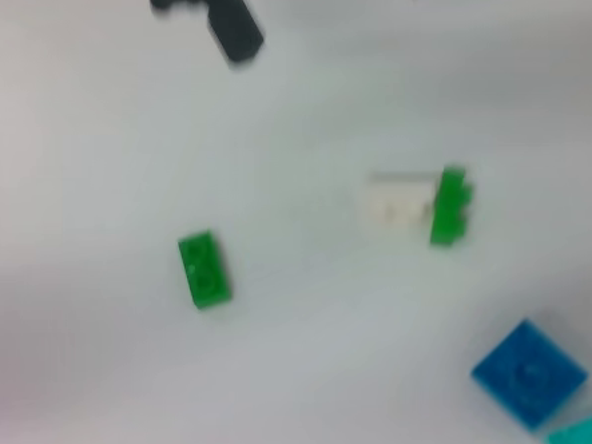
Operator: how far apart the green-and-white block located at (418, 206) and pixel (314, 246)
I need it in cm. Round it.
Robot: 5 cm
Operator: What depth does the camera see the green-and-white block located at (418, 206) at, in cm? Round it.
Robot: 35 cm
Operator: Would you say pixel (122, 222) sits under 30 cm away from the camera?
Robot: Nope
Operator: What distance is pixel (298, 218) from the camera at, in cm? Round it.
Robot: 37 cm
